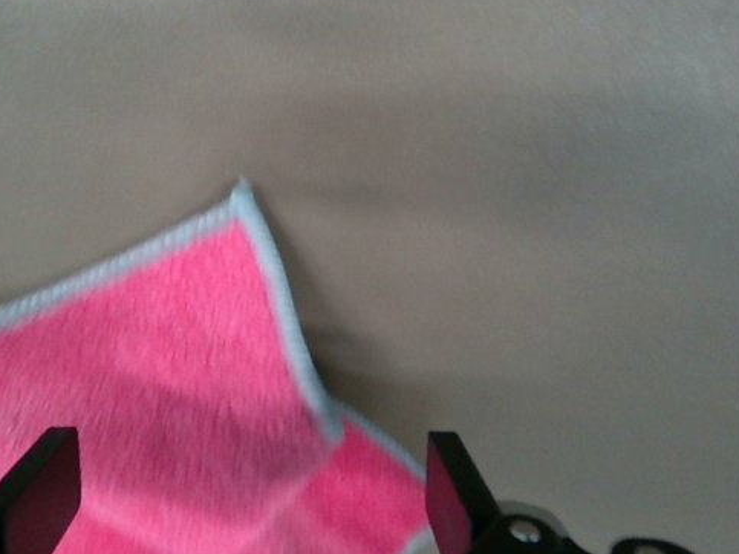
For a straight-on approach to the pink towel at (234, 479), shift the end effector 1 centimetre to the left and 1 centimetre down.
